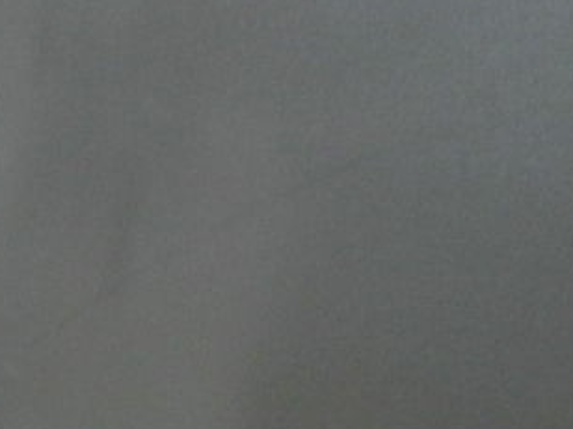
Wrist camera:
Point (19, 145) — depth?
~30 centimetres

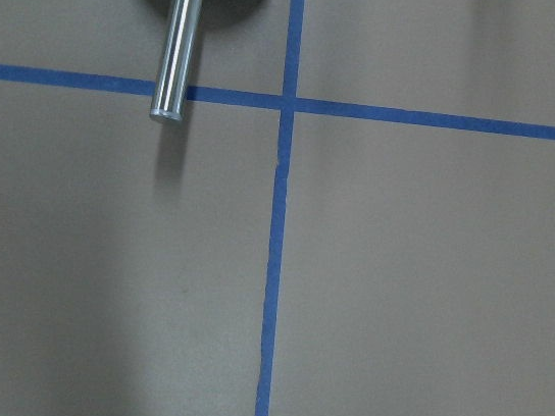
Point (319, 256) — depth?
~34 centimetres

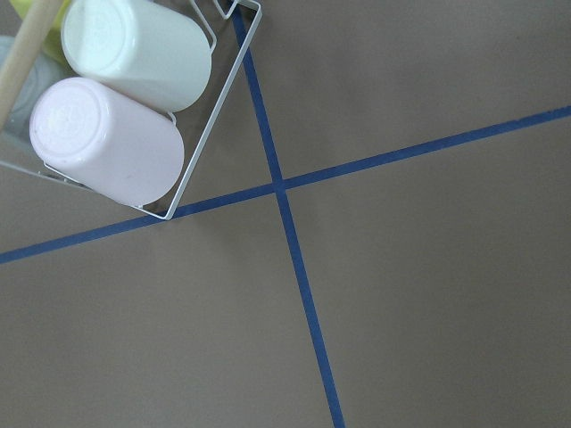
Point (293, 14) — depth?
~41 centimetres

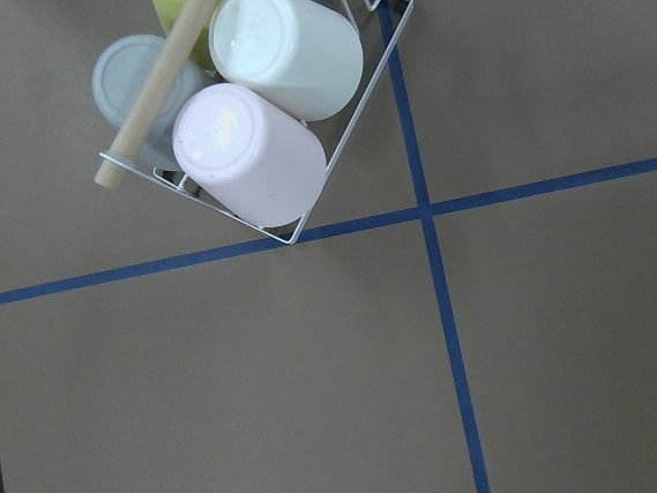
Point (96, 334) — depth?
~46 centimetres

